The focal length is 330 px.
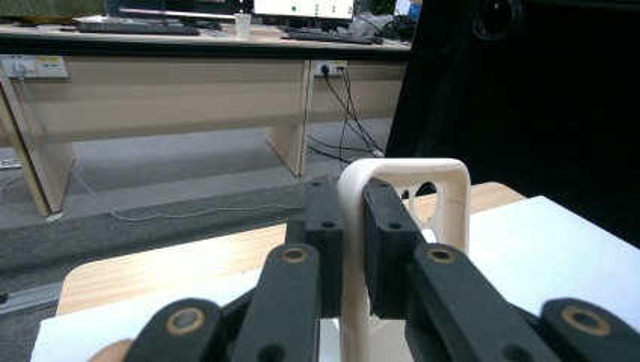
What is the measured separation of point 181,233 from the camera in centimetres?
137.3

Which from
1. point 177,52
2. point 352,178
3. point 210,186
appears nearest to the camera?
point 352,178

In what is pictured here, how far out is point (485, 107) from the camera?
1300 mm

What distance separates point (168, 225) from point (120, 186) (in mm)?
431

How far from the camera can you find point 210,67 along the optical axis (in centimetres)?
136.3

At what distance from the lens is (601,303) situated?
16.68 inches

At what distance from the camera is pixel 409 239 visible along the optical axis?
0.250 ft

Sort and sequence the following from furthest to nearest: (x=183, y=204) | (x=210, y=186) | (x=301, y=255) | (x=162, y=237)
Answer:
(x=210, y=186), (x=183, y=204), (x=162, y=237), (x=301, y=255)

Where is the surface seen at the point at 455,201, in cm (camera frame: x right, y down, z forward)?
(6.7, 1.0, 16.2)

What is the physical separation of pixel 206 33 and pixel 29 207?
1067mm

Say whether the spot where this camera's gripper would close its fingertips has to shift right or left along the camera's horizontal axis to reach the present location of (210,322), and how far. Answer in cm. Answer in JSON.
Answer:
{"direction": "left", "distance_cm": 2.8}

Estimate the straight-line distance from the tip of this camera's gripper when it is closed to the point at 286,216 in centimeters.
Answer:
144.9

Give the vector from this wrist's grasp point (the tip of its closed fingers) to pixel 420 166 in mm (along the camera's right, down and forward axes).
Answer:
(32, -13, 20)

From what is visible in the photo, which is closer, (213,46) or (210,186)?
(213,46)

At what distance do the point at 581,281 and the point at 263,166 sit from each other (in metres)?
1.649

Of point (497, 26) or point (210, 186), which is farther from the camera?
point (210, 186)

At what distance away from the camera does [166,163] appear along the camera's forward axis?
1847mm

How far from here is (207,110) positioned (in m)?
1.461

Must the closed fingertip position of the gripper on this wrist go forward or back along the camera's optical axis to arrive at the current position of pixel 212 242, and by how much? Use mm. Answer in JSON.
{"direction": "forward", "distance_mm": 360}

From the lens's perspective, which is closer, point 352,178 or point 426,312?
point 426,312

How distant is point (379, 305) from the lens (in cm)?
8.1

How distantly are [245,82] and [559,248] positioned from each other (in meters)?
1.305

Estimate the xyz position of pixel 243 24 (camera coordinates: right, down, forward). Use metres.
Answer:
(-0.328, -0.679, 1.417)

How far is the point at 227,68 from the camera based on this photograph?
1.395m

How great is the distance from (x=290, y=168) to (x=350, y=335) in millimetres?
1828

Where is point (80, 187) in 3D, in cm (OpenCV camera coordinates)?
(-114.4, 3.3, 155.7)

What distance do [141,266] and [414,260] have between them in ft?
1.442
